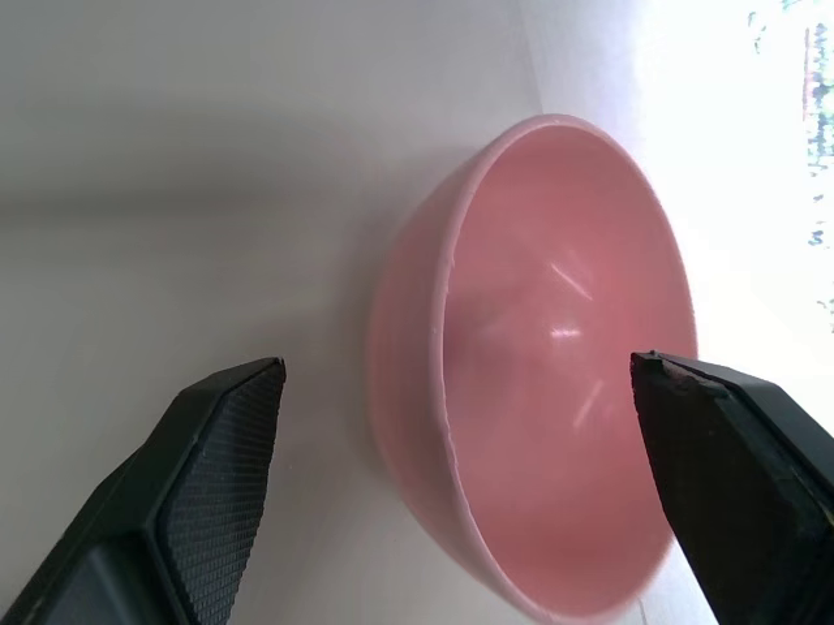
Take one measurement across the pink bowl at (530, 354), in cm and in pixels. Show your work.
True span ~ 12.6 cm
Opposite edges: (499, 592), (562, 116)
Span in pixels = sqrt((562 - 499)**2 + (592 - 116)**2) = 480 px
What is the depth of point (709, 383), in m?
0.076
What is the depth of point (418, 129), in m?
0.191
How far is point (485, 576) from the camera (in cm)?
10.6
